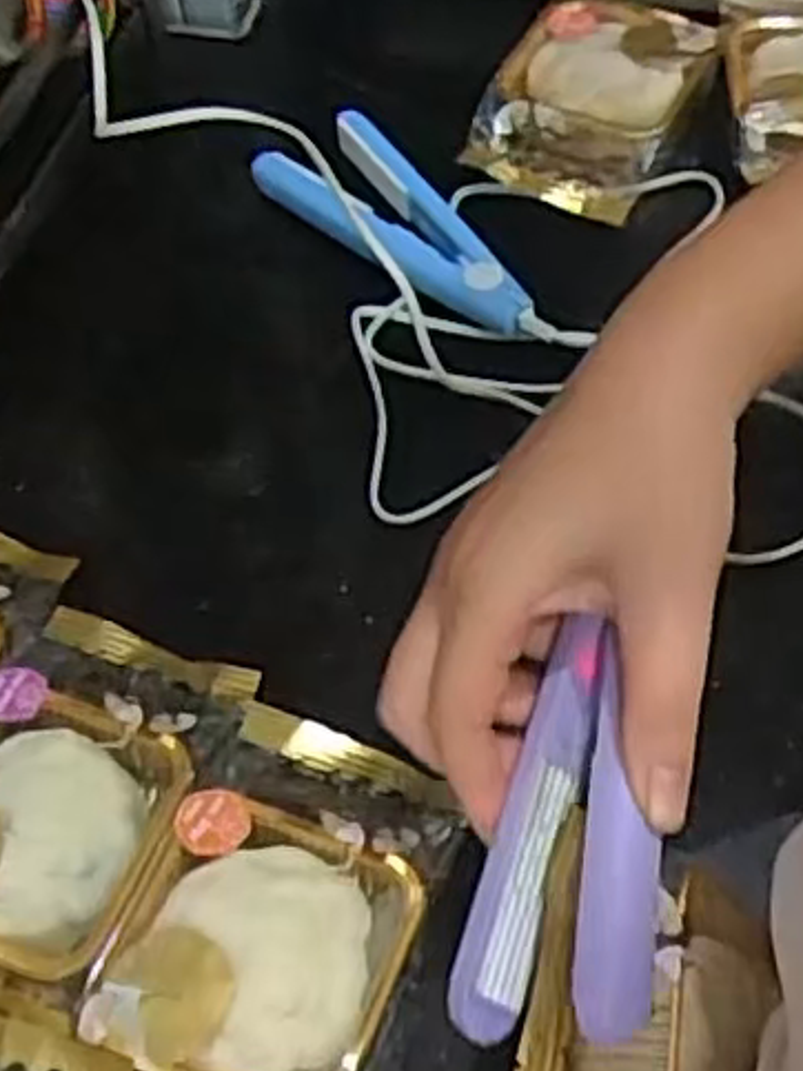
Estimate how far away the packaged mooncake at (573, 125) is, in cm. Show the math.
Edge pixels: (647, 7), (539, 202)
True size ≈ 10.9 cm
Apparent size = √((647 - 539)² + (202 - 7)²) = 223 px
Focal length ≈ 1350 px
Distance = focal length · true size / apparent size = 1350 · 10.9 / 223 = 66.0 cm
